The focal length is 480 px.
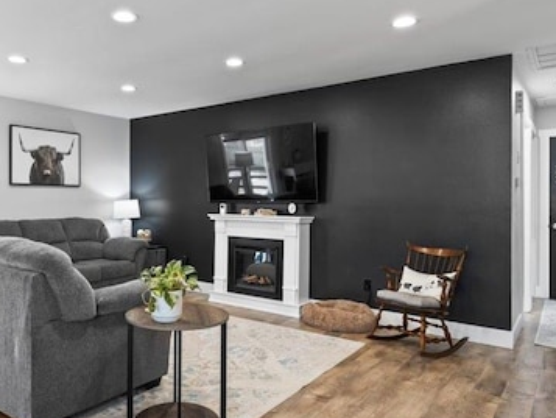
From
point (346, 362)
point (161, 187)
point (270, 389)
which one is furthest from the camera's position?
point (161, 187)

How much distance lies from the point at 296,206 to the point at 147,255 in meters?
2.01

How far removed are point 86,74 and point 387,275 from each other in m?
3.52

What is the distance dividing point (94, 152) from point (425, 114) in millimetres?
4317

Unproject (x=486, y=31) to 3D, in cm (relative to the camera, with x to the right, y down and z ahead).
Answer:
(148, -130, 376)

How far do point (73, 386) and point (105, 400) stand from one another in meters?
0.27

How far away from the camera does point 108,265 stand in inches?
213

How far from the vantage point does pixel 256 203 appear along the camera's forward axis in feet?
19.1

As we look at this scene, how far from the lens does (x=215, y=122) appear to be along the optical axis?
6.21m

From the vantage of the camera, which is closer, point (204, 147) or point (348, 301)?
point (348, 301)

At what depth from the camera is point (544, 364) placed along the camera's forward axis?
13.4 feet

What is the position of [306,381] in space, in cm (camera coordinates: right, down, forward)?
(17, 117, 335)

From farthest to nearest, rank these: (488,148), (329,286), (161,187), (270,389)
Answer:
(161,187), (329,286), (488,148), (270,389)

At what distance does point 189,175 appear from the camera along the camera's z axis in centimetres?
647

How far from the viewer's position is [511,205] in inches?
175

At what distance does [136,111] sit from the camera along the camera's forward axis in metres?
6.42

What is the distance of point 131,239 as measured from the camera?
19.3ft

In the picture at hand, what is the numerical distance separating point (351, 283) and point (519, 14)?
9.37 ft

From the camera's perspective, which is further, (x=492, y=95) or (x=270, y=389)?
(x=492, y=95)

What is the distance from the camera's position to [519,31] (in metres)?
3.78

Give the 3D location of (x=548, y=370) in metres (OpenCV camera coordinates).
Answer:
(1.94, 1.18, 3.93)

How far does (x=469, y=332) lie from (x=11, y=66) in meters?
4.84

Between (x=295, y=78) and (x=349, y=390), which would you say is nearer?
(x=349, y=390)
